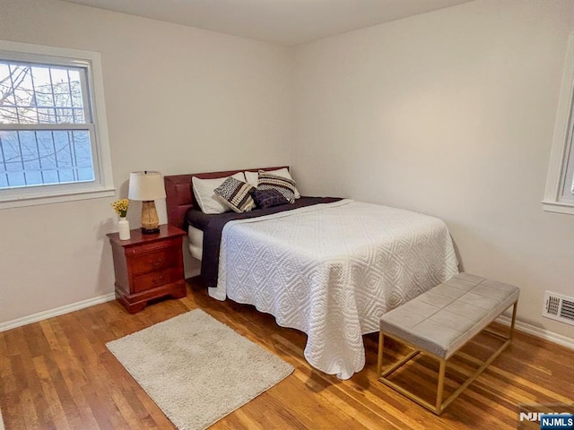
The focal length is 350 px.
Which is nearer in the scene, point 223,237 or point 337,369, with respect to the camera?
point 337,369

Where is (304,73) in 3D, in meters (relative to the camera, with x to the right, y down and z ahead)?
(0.20, -1.59, 3.92)

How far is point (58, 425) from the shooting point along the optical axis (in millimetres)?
1739

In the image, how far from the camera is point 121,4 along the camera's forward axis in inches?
103

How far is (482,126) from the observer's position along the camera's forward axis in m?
2.61

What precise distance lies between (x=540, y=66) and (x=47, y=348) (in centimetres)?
378

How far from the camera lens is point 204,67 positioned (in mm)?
3355

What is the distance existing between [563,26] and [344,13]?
4.94 ft

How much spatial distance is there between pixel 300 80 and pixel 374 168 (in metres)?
1.43

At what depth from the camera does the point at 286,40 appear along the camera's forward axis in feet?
12.2

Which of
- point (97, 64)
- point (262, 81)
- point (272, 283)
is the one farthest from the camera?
point (262, 81)

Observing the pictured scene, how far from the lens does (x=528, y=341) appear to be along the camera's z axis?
2434 millimetres

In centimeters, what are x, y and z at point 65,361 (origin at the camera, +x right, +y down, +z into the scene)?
(-142, 94, 223)

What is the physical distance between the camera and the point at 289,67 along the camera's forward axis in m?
4.04

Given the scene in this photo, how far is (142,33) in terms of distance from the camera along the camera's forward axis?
293cm

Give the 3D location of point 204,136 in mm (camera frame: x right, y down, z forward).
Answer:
(-818, -774, 3453)

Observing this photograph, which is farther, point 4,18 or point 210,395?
point 4,18

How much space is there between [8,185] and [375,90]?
121 inches

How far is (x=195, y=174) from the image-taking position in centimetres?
340

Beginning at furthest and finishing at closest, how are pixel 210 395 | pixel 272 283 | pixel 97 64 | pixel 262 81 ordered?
pixel 262 81 > pixel 97 64 > pixel 272 283 > pixel 210 395

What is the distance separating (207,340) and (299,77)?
2.99m

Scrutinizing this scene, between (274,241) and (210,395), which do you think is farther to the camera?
(274,241)

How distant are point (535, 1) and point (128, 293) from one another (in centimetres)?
356
